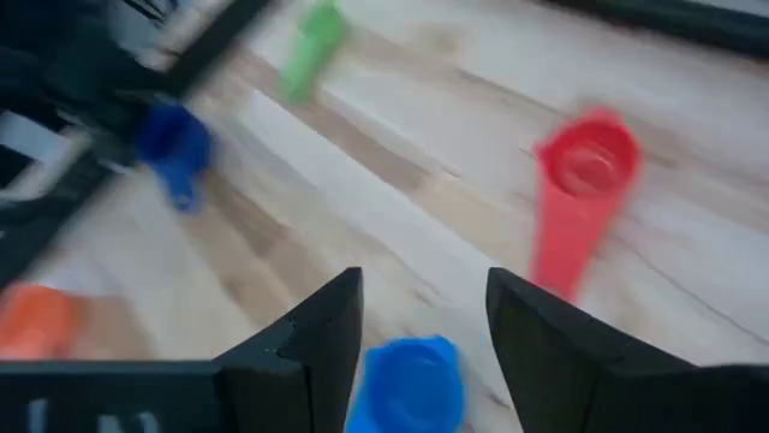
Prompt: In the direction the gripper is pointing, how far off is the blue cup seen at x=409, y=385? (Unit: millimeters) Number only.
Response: 118

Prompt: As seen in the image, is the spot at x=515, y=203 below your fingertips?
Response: no

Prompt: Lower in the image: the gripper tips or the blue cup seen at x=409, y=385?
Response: the blue cup seen at x=409, y=385

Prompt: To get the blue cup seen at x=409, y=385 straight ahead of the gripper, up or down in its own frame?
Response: down

